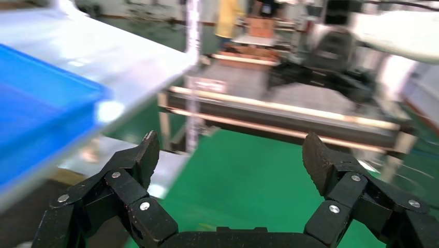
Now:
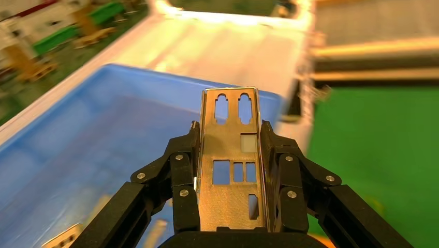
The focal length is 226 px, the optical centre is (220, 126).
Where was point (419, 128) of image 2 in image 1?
[272, 170]
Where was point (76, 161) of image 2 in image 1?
out of view
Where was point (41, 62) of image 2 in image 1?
out of view
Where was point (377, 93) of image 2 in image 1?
[252, 138]
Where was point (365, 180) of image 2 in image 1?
[215, 208]
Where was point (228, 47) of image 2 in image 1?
[111, 57]
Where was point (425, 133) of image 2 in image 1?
[276, 175]
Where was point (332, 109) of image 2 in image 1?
[212, 144]
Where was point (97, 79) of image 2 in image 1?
out of view
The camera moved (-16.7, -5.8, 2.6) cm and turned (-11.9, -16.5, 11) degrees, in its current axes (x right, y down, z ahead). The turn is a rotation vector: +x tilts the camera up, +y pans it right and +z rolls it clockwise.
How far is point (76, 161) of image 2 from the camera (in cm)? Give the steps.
Same point in image 1: out of view, so can't triangulate
Depth ≈ 35.3 cm
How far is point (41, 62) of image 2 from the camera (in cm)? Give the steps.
Same point in image 1: out of view, so can't triangulate
Depth ≈ 212.0 cm
